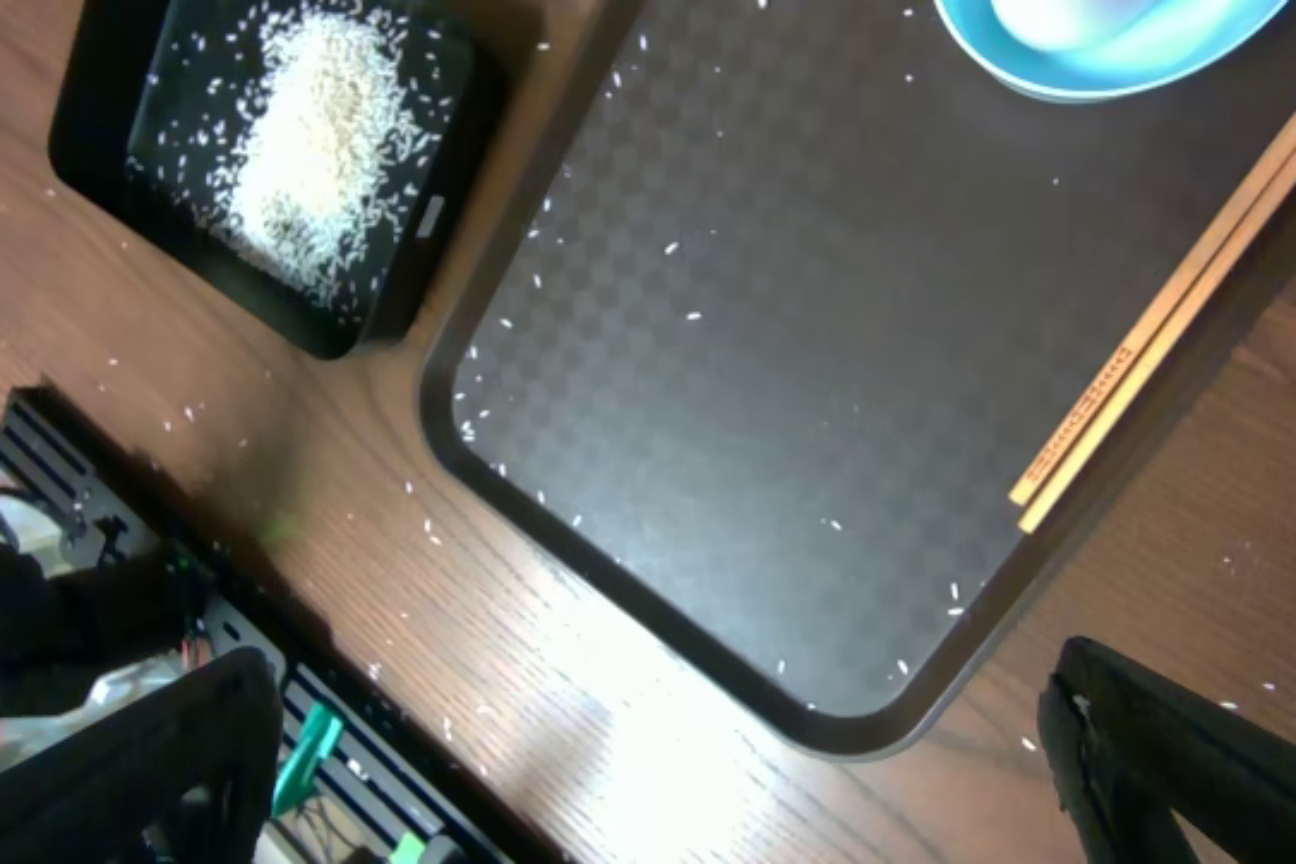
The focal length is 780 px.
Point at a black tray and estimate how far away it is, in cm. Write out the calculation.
Pixel: (920, 231)
Endpoints: (585, 87), (1091, 376)
Size in pixels = sqrt((1091 - 585)^2 + (376 - 87)^2) = 583 px
Real size ≈ 26.3 cm
Distance from the camera = focal length * real size / size in pixels = 780 * 26.3 / 583 = 35.2 cm
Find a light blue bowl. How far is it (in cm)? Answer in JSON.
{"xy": [1186, 34], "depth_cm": 26.6}
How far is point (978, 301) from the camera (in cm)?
32.2
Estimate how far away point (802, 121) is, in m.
0.343
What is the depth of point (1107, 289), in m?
0.304
